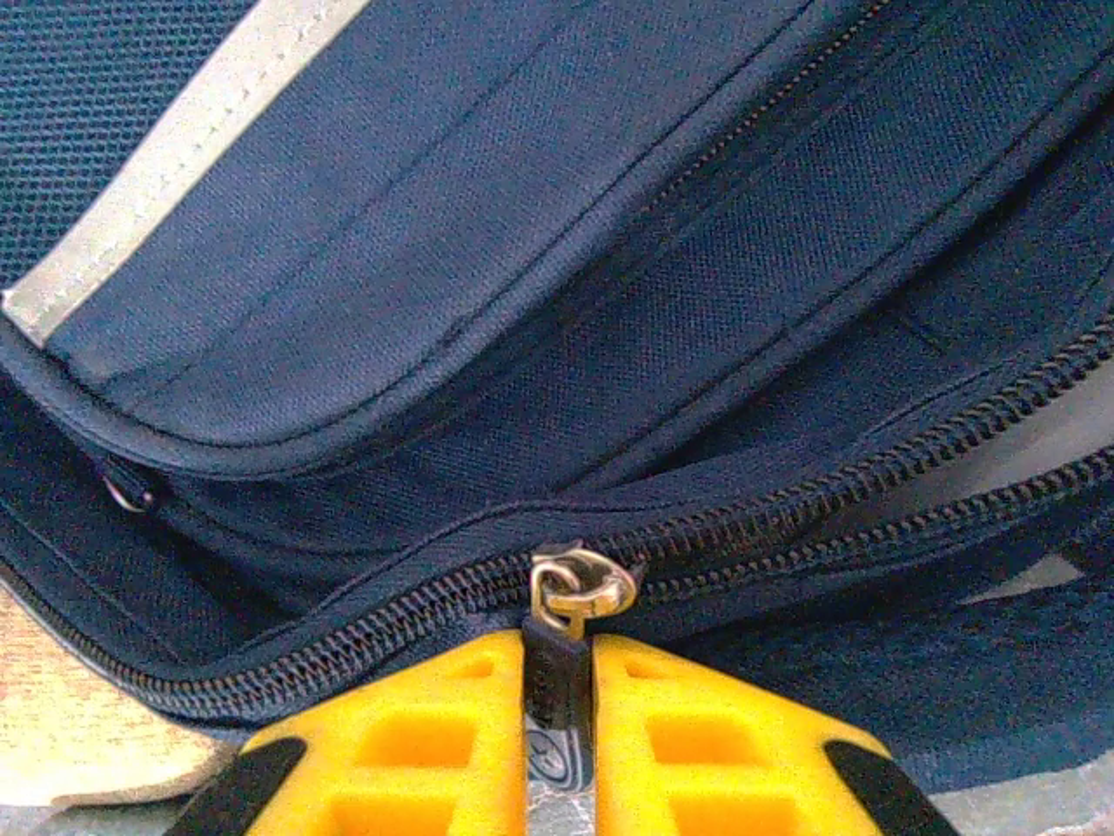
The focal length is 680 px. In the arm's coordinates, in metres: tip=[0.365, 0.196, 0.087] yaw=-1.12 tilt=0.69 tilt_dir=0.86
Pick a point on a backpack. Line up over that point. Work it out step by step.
Backpack: at (401, 296)
Going straight down, the gripper lands at: (566, 668)
Error right in the picture ≈ -0.025 m
Error up in the picture ≈ 0.056 m
Picture right, in the arm's axes = (cos(yaw), sin(yaw)) = (cos(-1.12), sin(-1.12)) = (0.436, -0.900)
Picture up, in the arm's axes = (-sin(yaw), cos(yaw)) = (0.900, 0.436)
Move = error right × picture right + error up × picture up = -0.025 × (0.436, -0.900) + 0.056 × (0.900, 0.436) = (0.040, 0.047) m
New position = tip + move = (0.365, 0.196) + (0.040, 0.047) = (0.405, 0.243) m
Length of the move = √(0.040² + 0.047²) = 0.062 m
Already lined up (within 0.02 m)? 0.062 ≥ 0.02, so no
